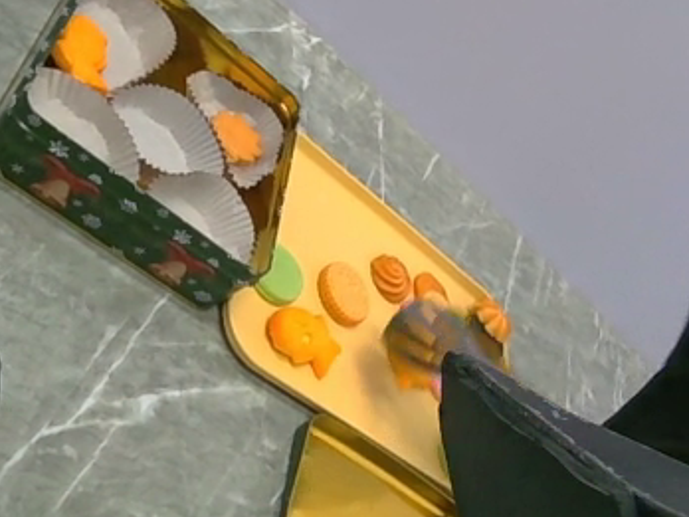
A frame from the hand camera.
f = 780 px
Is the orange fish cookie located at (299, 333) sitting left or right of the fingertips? Right.
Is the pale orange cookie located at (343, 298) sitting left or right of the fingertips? Right.
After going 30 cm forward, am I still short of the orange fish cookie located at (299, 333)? No.
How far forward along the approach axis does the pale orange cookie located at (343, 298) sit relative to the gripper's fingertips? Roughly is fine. About 26 cm.
